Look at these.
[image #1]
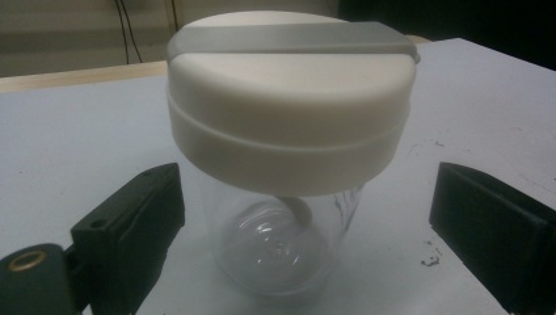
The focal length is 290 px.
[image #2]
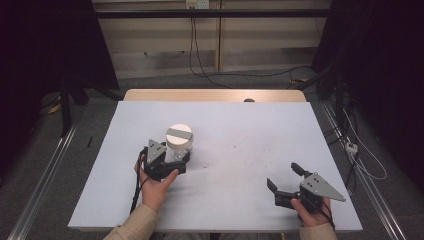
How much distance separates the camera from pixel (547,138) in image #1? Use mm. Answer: 279
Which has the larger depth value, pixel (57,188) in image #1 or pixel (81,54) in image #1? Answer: pixel (81,54) in image #1
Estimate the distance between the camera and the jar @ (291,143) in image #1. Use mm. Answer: 70
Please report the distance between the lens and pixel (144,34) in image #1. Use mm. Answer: 1252
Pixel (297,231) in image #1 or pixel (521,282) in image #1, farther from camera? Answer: pixel (297,231) in image #1
